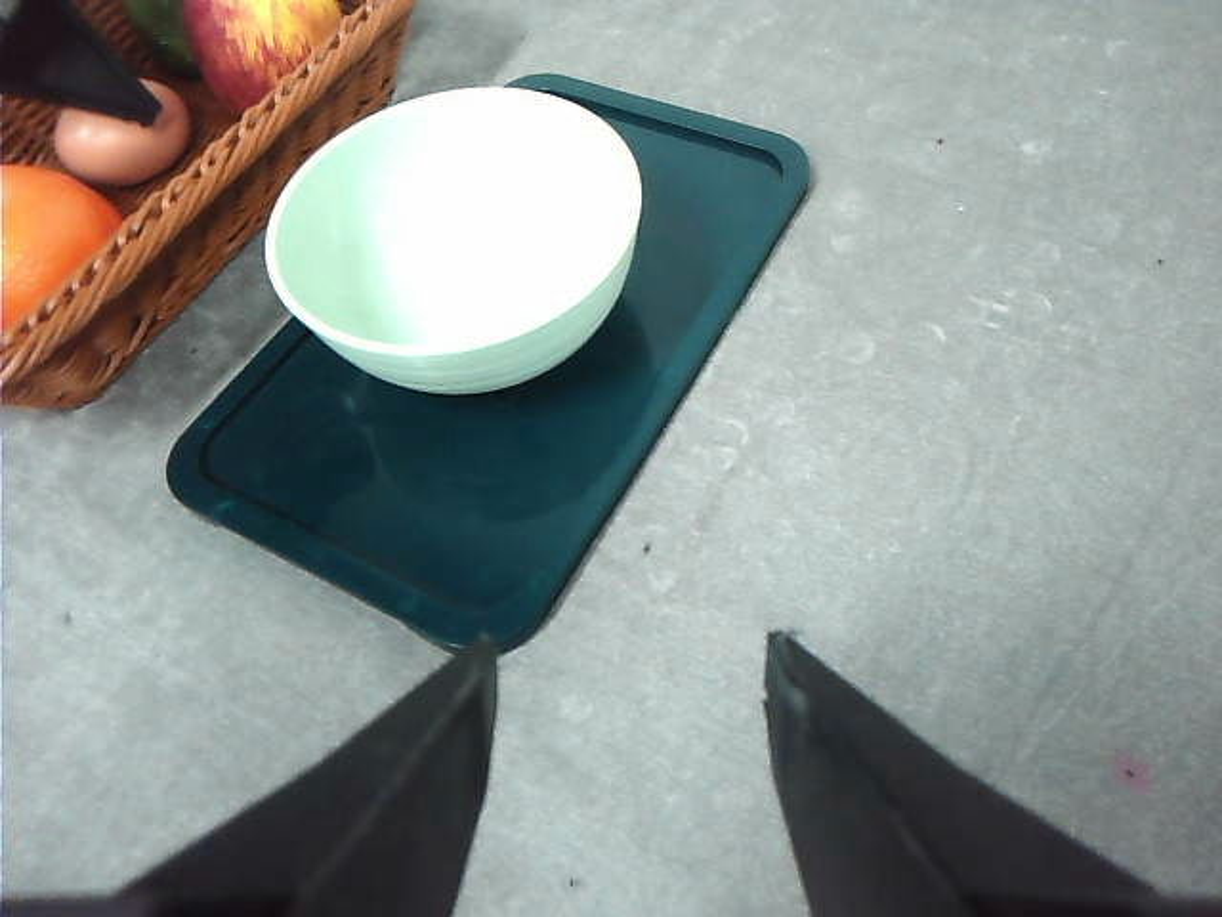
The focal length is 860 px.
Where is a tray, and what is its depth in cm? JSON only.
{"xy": [455, 511], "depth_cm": 31.0}
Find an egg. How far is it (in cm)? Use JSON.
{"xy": [100, 148], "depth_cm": 36.8}
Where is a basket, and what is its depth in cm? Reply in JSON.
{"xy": [188, 218], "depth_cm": 31.3}
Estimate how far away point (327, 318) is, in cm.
29.4
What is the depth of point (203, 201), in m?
0.32
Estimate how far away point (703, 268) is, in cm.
36.2
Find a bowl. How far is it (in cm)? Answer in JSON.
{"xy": [451, 243], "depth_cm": 35.1}
